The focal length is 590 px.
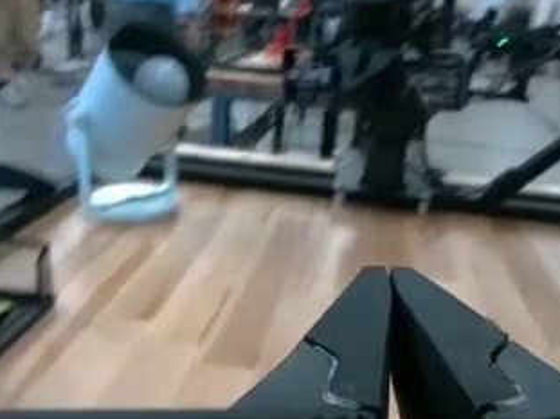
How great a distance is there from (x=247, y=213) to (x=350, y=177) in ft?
0.511

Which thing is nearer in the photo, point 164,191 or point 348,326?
point 348,326

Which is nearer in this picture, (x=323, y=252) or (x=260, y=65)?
(x=323, y=252)

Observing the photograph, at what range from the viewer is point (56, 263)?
21.90 inches

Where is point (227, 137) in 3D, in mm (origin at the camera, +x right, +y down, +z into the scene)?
(-159, -228, 1870)

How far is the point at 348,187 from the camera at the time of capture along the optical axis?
742 millimetres

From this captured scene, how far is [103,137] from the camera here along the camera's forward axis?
624 millimetres

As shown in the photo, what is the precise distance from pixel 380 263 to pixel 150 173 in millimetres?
360

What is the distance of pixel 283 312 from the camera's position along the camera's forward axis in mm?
493

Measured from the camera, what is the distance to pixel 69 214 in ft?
2.181

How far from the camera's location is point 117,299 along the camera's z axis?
49.8cm

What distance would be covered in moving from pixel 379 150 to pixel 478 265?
218 millimetres

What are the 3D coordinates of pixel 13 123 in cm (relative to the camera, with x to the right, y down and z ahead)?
(-184.8, -60.9, 428.6)

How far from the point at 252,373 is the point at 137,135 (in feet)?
1.009

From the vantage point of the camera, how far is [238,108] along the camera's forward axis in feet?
6.237

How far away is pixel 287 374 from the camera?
0.219ft

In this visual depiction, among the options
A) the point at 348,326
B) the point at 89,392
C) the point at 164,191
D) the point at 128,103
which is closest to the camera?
the point at 348,326

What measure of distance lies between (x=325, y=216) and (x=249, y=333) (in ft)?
0.891

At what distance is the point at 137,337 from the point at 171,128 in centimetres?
25.8

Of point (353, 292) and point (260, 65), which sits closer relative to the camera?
point (353, 292)

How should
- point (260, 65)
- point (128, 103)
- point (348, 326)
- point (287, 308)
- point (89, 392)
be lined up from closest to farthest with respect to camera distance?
1. point (348, 326)
2. point (89, 392)
3. point (287, 308)
4. point (128, 103)
5. point (260, 65)

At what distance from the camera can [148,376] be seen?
0.406 metres

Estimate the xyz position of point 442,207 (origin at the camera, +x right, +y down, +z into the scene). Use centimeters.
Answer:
(21.3, -0.2, 74.8)
